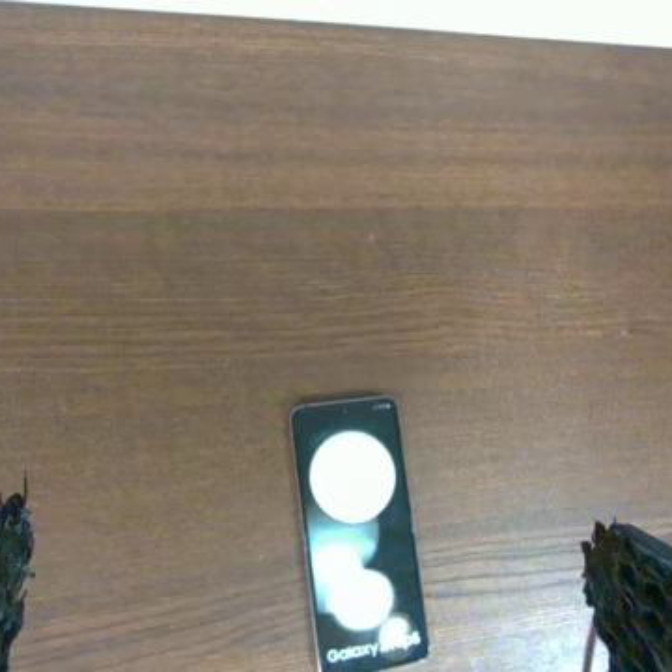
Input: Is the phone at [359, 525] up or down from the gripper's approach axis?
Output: Shift down.
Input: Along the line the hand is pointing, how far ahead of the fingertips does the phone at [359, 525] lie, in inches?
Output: Close to 8.6 inches.
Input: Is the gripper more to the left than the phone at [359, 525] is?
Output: Yes
